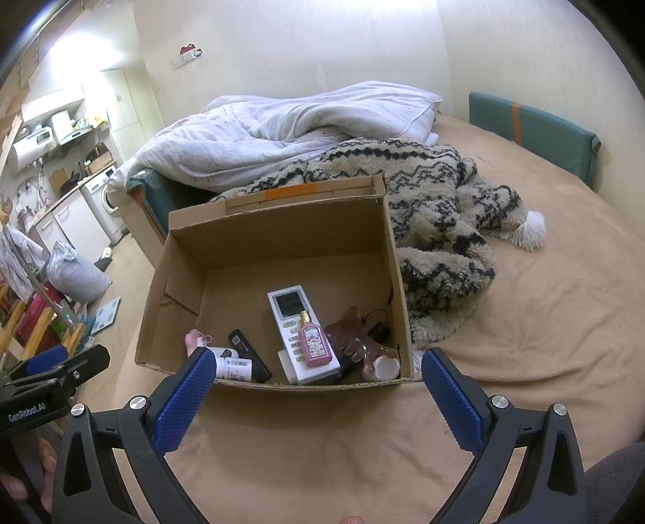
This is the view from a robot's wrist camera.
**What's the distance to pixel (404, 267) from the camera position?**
~27.9cm.

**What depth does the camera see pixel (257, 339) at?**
~30.5cm.

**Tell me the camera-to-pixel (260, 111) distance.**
~102.3cm.

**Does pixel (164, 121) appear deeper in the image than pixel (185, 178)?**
Yes.

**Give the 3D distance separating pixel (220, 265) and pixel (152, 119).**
~383.0cm.

